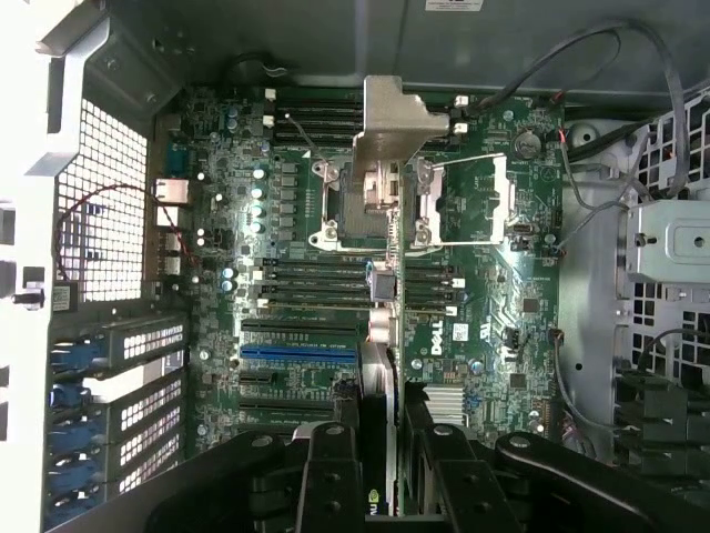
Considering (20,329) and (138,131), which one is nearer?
(20,329)

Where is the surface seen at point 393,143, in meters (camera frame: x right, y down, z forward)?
(0.012, -0.038, 0.130)

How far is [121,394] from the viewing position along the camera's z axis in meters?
0.246

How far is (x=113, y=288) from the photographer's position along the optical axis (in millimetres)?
268

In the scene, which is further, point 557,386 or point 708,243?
point 557,386

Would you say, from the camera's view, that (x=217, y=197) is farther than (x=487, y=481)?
Yes

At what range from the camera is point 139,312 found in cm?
29.3

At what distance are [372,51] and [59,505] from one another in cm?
32.0

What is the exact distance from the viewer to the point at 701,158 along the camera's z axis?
0.287 metres

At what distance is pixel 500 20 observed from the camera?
248 mm

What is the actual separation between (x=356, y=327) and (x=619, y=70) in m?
0.262

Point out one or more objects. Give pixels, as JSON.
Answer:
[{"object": "gpu", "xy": [382, 323]}]

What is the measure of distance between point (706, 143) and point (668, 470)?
209mm

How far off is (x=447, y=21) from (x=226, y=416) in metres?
0.314

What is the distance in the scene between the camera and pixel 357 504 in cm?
7.4

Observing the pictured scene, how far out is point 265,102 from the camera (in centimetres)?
32.6

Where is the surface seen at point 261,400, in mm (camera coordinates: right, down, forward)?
(-72, 99, 338)

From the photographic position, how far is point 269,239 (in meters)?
0.340
